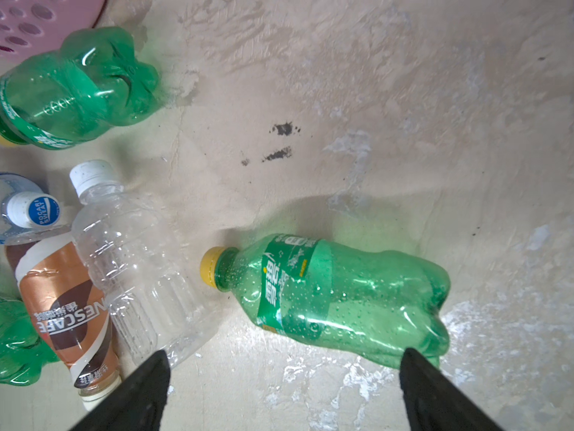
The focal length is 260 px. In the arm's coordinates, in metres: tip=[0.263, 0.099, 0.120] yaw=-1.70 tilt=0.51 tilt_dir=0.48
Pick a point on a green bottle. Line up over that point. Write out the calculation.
Green bottle: at (334, 296)
Going straight down, the gripper lands at: (307, 319)
Gap right in the picture ~ 0.014 m
Gap up in the picture ~ 0.013 m
Picture right, in the arm's axes = (cos(yaw), sin(yaw)) = (cos(-1.70), sin(-1.70)) = (-0.129, -0.992)
Picture up, in the arm's axes = (-sin(yaw), cos(yaw)) = (0.992, -0.129)
Move = gap right * picture right + gap up * picture up = 0.014 * (-0.129, -0.992) + 0.013 * (0.992, -0.129) = (0.011, -0.016) m
Goal = tip + move = (0.263, 0.099) + (0.011, -0.016) = (0.274, 0.083) m
Distance to move = sqrt(0.011**2 + (-0.016)**2) = 0.019 m
Lined up already (within 0.02 m)? 0.019 < 0.02, so yes
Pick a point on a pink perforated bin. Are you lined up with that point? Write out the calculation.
Pink perforated bin: at (13, 29)
Going straight down, the gripper lands at: (307, 319)
Gap right in the picture ~ -0.229 m
Gap up in the picture ~ 0.185 m
Picture right, in the arm's axes = (cos(yaw), sin(yaw)) = (cos(-1.70), sin(-1.70)) = (-0.129, -0.992)
Picture up, in the arm's axes = (-sin(yaw), cos(yaw)) = (0.992, -0.129)
Move = gap right * picture right + gap up * picture up = -0.229 * (-0.129, -0.992) + 0.185 * (0.992, -0.129) = (0.213, 0.203) m
Goal = tip + move = (0.263, 0.099) + (0.213, 0.203) = (0.476, 0.302) m
Distance to move = sqrt(0.213**2 + 0.203**2) = 0.294 m
Lined up (within 0.02 m)? 0.294 >= 0.02, so no
